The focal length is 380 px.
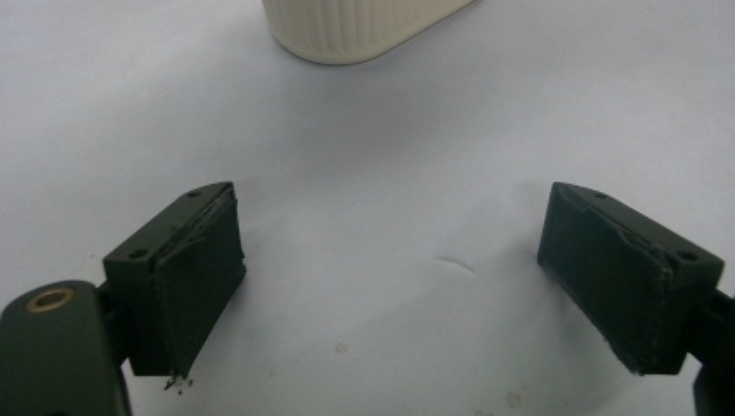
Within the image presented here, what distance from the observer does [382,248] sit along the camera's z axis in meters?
0.11

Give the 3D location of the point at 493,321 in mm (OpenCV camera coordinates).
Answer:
(33, 30, 99)

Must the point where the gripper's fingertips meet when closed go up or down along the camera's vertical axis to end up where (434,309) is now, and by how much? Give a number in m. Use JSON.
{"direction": "down", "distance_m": 0.025}

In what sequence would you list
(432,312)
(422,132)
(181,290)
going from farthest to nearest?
(422,132), (432,312), (181,290)

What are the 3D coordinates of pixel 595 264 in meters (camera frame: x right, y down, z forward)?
(0.046, 0.011, 0.076)

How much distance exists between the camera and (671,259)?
0.201 ft

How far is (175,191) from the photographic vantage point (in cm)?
11.6

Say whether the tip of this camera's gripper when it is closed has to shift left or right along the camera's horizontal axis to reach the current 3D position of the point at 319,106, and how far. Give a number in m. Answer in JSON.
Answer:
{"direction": "left", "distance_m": 0.026}

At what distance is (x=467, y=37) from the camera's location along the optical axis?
0.458ft

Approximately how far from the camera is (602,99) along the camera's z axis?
5.01 inches

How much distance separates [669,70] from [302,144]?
13.1cm

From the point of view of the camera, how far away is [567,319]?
99mm

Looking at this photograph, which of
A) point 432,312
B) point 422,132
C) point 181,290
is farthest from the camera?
point 422,132

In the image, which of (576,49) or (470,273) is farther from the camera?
(576,49)

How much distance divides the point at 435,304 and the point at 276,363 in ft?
0.15

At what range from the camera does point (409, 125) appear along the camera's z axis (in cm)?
12.5

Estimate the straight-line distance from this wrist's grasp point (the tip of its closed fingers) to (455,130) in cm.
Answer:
3.5

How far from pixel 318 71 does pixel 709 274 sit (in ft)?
0.39

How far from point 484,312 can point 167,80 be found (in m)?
0.13

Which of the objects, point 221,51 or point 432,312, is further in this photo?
point 221,51

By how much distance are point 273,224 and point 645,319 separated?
9.1 cm

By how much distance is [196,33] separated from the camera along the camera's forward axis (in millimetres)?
143

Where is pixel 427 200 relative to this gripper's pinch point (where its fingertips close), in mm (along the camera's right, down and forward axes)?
(8, -4, 2)

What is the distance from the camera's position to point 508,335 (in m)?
0.10

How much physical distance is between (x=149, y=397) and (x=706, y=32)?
0.705ft

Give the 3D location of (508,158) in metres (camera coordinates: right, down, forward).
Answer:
(0.045, -0.016, 0.119)
